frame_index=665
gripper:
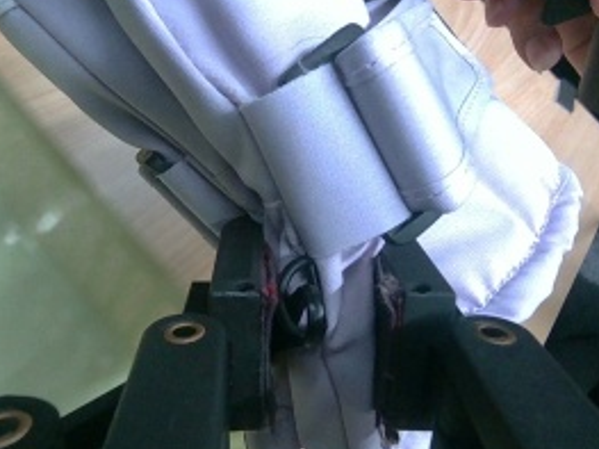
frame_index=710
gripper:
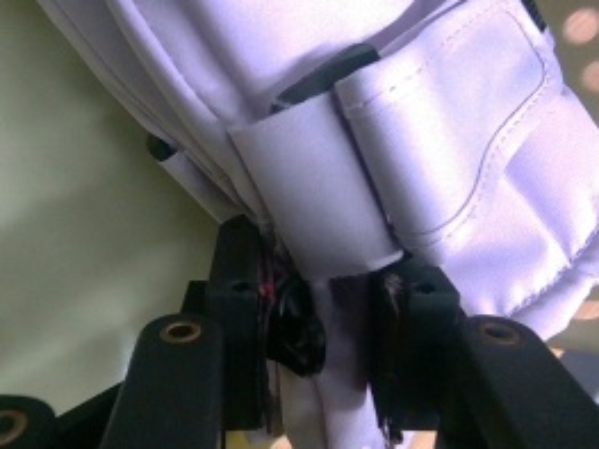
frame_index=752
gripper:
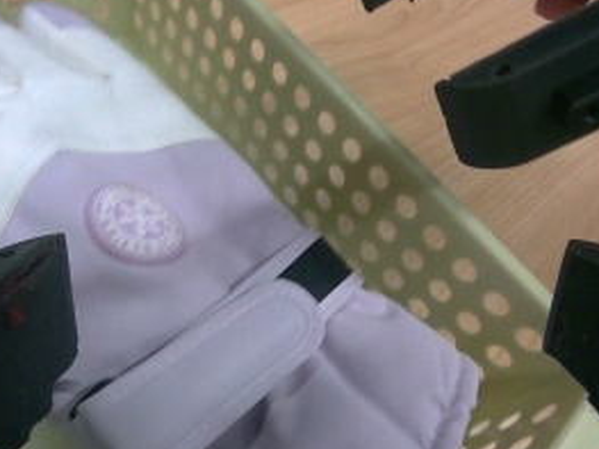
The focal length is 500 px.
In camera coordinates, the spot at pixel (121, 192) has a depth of 6 in.
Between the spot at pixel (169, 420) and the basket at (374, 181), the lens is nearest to the spot at pixel (169, 420).
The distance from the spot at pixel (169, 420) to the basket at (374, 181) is 4 in.
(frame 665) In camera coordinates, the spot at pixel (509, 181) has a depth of 4 in.
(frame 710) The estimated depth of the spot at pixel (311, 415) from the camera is 4 in.
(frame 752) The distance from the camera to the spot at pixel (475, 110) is 4 in.
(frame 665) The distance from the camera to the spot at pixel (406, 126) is 3 in.
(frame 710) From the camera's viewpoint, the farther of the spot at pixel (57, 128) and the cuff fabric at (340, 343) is the spot at pixel (57, 128).
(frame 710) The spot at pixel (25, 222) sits 5 in from the camera.
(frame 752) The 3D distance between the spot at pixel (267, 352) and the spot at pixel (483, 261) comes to 3 in.
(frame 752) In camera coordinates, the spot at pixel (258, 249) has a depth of 6 in.
